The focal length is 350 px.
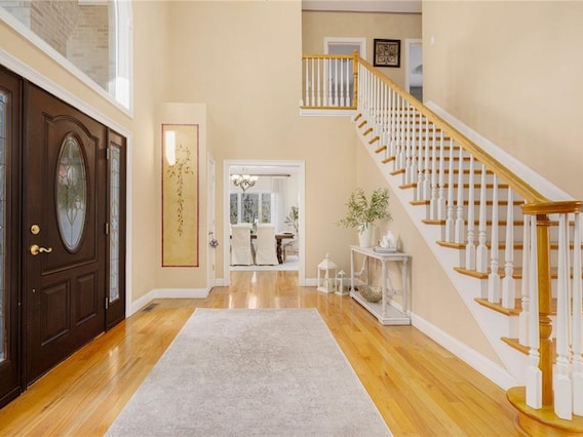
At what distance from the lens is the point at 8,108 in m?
2.07

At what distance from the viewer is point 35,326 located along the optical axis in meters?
2.33

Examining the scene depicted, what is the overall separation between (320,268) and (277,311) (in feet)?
4.63

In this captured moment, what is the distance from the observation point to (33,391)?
7.28 ft

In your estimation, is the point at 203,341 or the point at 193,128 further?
the point at 193,128

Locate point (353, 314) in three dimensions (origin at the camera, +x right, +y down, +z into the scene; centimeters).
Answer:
(72, 113, 415)

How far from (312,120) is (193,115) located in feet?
6.82

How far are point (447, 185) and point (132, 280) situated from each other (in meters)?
3.60

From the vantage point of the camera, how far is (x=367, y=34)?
7309mm

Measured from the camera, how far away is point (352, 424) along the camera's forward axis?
1.91m

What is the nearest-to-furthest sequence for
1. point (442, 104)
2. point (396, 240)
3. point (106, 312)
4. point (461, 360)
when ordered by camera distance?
point (461, 360)
point (106, 312)
point (396, 240)
point (442, 104)

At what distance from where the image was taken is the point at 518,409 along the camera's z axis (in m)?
1.90

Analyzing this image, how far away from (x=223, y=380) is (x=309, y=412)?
69 centimetres

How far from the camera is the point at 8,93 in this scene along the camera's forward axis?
6.79 feet

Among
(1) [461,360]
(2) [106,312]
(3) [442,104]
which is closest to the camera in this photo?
(1) [461,360]

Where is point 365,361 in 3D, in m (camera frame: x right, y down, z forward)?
(0.58, 1.12, 2.77)

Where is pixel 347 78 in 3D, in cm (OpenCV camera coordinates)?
(92, -231, 584)

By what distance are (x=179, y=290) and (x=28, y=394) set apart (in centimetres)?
270

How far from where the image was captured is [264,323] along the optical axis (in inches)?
146

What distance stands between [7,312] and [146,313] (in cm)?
209

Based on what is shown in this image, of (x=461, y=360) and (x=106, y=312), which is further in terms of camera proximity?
(x=106, y=312)

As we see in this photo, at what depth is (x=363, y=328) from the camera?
11.8ft

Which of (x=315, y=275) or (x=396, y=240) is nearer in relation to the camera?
(x=396, y=240)
